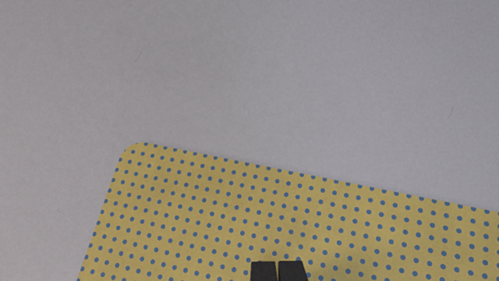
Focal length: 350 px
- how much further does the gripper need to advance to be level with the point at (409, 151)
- 5.0in more.
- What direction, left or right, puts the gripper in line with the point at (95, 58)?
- The point at (95, 58)? left.
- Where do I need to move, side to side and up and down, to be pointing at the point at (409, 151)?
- Move 4.3in right and 0.1in up.
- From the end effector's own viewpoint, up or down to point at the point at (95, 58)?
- Direction: up.
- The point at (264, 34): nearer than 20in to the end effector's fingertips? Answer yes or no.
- Yes.
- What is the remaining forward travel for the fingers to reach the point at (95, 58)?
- Still 8.3in.
